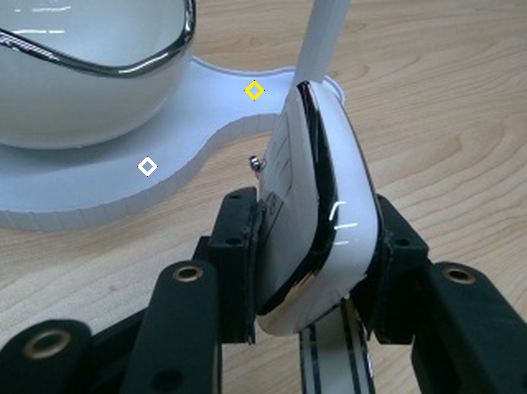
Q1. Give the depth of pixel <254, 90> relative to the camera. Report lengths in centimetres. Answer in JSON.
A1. {"estimate_cm": 24.2}

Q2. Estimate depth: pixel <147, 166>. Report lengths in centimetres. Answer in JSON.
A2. {"estimate_cm": 19.0}

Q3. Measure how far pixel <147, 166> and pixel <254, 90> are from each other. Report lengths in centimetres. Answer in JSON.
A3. {"estimate_cm": 9.5}

